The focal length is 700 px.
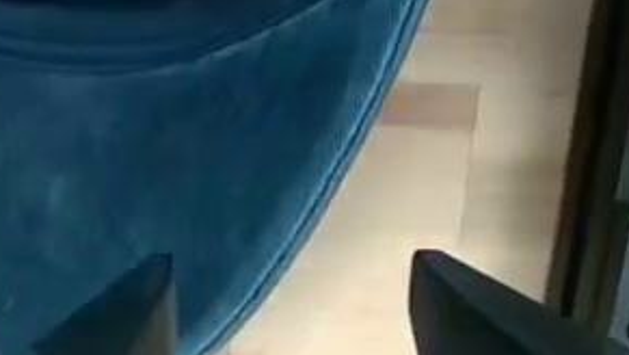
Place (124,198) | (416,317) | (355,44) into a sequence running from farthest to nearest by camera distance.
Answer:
(124,198) > (355,44) > (416,317)

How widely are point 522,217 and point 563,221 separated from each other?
11 mm

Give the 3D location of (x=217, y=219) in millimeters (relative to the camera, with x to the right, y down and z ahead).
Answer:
(-22, 9, 156)

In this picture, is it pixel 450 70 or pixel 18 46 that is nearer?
pixel 18 46

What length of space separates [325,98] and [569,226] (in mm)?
83

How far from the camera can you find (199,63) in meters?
0.146

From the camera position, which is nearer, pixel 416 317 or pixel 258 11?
pixel 416 317

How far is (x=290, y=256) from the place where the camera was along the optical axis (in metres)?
0.155

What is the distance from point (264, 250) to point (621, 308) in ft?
0.273

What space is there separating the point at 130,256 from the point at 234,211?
0.027m

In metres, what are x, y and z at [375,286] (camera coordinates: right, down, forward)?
(0.015, 0.028, 0.183)

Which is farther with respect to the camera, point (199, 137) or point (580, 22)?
point (580, 22)

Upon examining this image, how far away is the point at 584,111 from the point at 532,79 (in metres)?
0.016

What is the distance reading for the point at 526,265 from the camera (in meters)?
0.189

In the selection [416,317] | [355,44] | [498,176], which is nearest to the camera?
[416,317]

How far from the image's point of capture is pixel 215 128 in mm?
150

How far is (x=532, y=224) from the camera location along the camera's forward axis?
0.186 metres

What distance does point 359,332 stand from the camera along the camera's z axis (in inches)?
7.33

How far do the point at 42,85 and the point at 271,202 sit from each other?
5.6cm

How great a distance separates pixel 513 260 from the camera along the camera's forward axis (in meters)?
0.188

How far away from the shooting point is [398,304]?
186 millimetres

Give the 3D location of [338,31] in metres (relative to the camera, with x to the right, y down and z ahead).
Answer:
(0.004, -0.028, 0.136)

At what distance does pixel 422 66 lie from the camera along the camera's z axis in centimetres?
16.9
